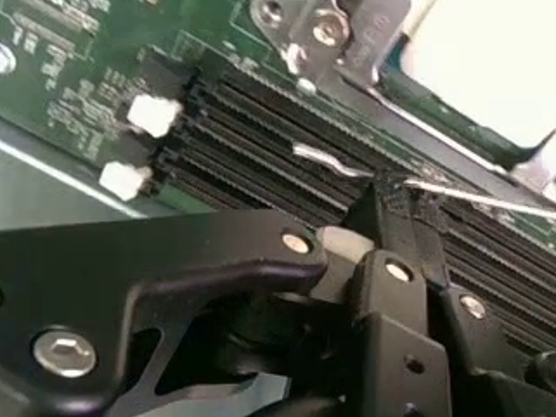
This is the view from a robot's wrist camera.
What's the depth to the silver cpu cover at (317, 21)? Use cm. 15.1 centimetres
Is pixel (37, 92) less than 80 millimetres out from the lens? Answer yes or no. No
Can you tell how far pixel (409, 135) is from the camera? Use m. 0.166 metres
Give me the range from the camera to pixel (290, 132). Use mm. 172 millimetres
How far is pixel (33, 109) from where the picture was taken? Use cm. 18.4 centimetres
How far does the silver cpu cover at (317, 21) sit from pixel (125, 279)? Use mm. 86 millimetres
